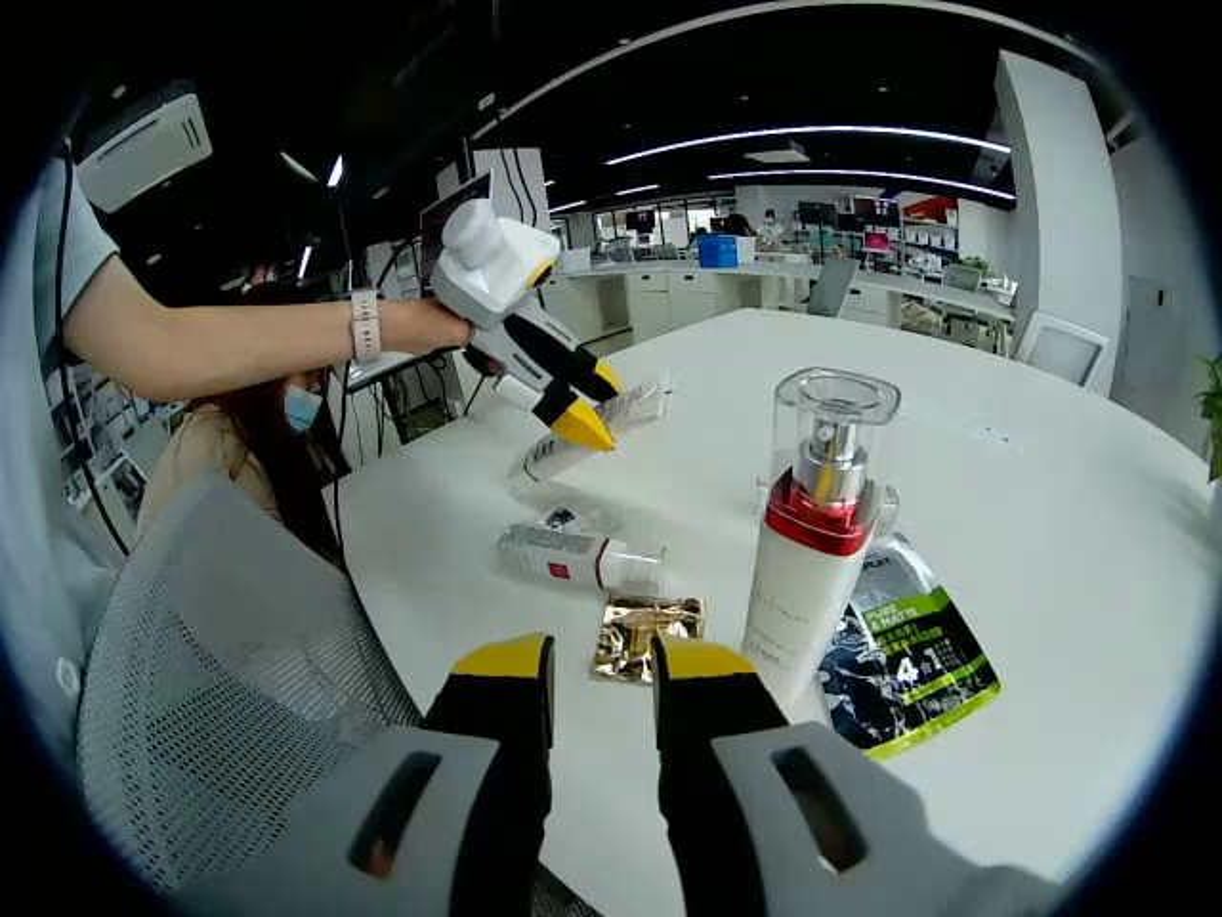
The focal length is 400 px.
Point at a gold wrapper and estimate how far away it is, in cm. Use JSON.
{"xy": [634, 619], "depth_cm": 24.0}
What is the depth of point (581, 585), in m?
0.274
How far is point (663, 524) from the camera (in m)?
0.321
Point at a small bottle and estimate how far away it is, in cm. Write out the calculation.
Position in the image: (596, 562)
Edges: (574, 583), (582, 536)
Apparent size = √((582 - 574)² + (583 - 536)²) = 48 px
Real size ≈ 3.4 cm
Depth = focal length · real size / apparent size = 400 · 3.4 / 48 = 28.3 cm
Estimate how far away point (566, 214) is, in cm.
491.9
